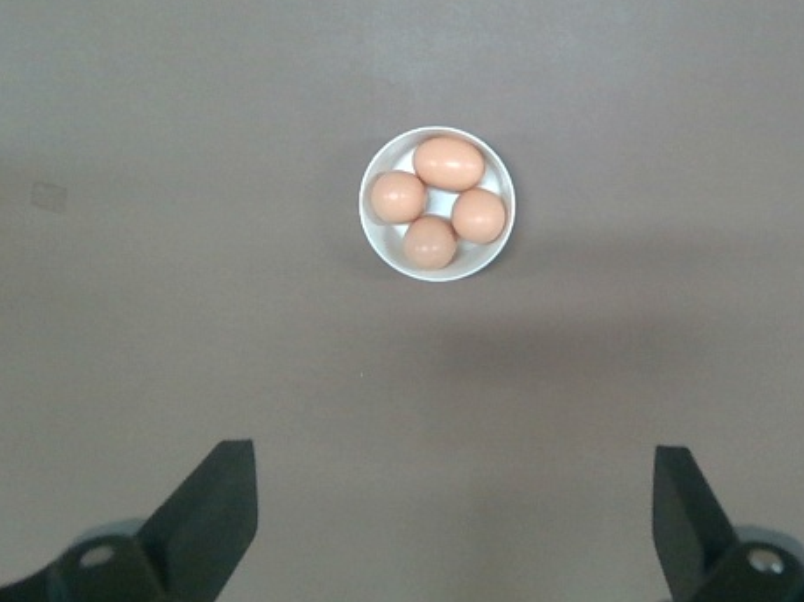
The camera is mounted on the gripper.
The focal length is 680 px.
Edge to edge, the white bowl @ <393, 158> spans 12.0 cm.
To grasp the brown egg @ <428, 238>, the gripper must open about 4.1 cm.
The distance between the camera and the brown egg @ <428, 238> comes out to 51.9 cm.
